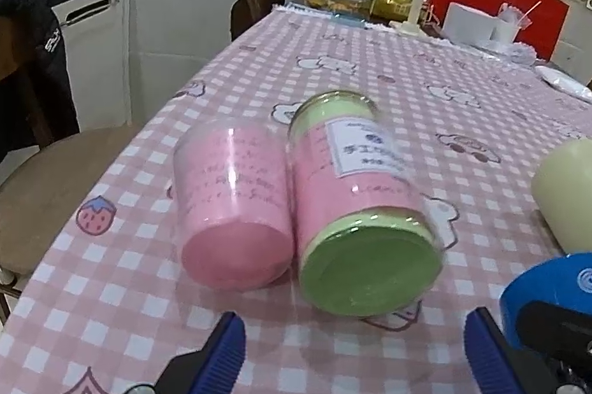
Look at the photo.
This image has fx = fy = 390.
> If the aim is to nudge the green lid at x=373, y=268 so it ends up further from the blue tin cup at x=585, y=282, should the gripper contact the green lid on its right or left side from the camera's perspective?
right
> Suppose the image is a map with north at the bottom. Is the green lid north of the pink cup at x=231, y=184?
yes
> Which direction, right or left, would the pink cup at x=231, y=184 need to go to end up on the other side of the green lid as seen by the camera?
right
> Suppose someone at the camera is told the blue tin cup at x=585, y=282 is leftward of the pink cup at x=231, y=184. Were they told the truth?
no
